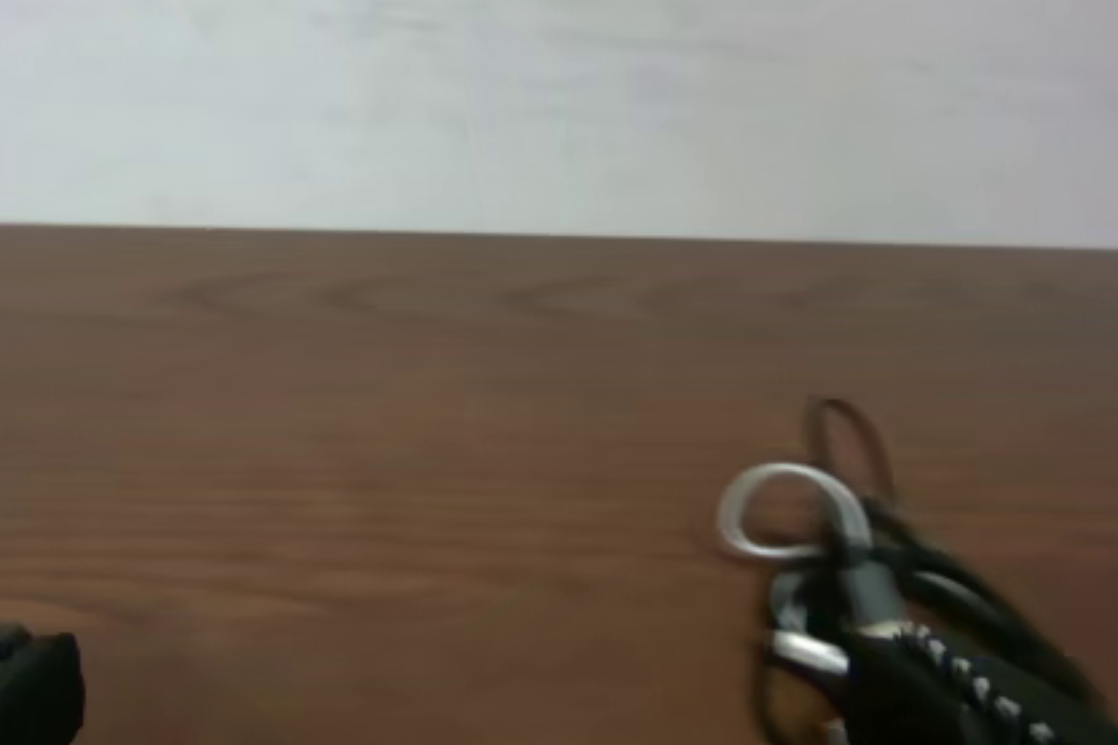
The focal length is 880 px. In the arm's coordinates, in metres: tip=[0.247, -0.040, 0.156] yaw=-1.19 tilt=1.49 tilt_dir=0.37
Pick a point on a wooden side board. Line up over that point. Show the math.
Wooden side board: at (331, 462)
Going straight down, the gripper lands: below the image
Error right in the image ≈ -0.043 m
Error up in the image ≈ 0.252 m
Image right, in the arm's axes = (cos(yaw), sin(yaw)) = (cos(-1.19), sin(-1.19)) = (0.372, -0.928)
Image up, in the arm's axes = (-sin(yaw), cos(yaw)) = (0.928, 0.372)
Move = error right × image right + error up × image up = -0.043 × (0.372, -0.928) + 0.252 × (0.928, 0.372) = (0.218, 0.134) m
New position = tip + move = (0.247, -0.040) + (0.218, 0.134) = (0.465, 0.094) m
Distance to move = √(0.218² + 0.134²) = 0.256 m
Lined up to begin with (within 0.02 m)? 0.256 ≥ 0.02, so no
